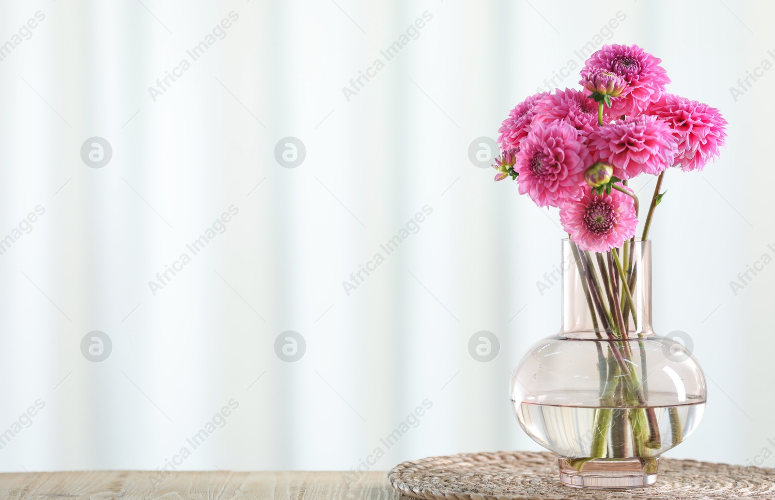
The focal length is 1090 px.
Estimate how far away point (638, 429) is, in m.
0.97
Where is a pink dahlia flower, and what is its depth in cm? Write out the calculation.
Pixel: (635, 145)
Edge pixels: (588, 144), (676, 146)
Span in pixels = √((676 - 588)² + (146 - 144)²) = 88 px
Physical span ≈ 7.3 cm
Depth = focal length · physical span / span in pixels = 1090 · 7.3 / 88 = 90.4 cm
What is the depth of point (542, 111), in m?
0.97
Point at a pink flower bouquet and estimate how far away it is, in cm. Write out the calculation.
Pixel: (604, 256)
Edge pixels: (601, 486), (608, 45)
Span in pixels = √((608 - 601)² + (486 - 45)²) = 441 px
Physical span ≈ 38.9 cm
Depth = focal length · physical span / span in pixels = 1090 · 38.9 / 441 = 96.1 cm
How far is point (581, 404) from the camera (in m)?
0.96
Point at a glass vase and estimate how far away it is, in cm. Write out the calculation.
Pixel: (608, 377)
Edge pixels: (606, 253), (608, 488)
Span in pixels = √((608 - 606)² + (488 - 253)²) = 235 px
Physical span ≈ 21.1 cm
Depth = focal length · physical span / span in pixels = 1090 · 21.1 / 235 = 97.9 cm
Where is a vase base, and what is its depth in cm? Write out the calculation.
Pixel: (607, 474)
Edge pixels: (560, 474), (656, 474)
Span in pixels = 656 - 560 = 96 px
Physical span ≈ 8.7 cm
Depth = focal length · physical span / span in pixels = 1090 · 8.7 / 96 = 98.8 cm
